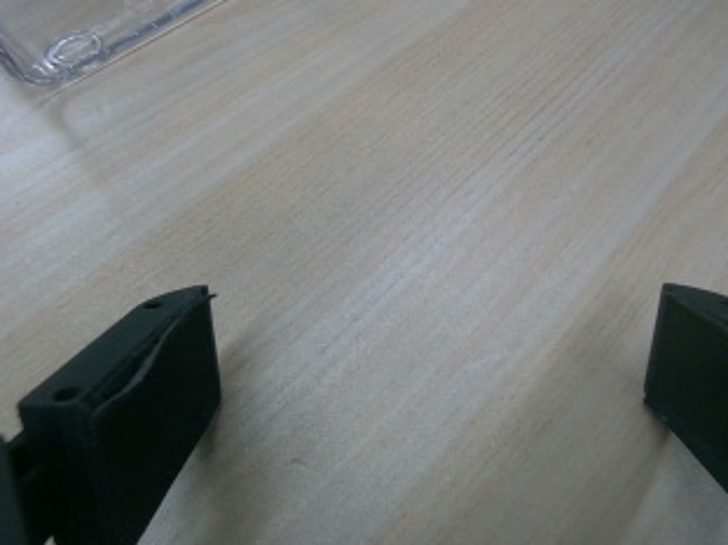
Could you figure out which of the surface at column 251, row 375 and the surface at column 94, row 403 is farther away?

surface at column 251, row 375

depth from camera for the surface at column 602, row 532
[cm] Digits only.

9.1

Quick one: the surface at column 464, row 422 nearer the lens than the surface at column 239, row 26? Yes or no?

Yes

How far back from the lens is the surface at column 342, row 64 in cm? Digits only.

15.6

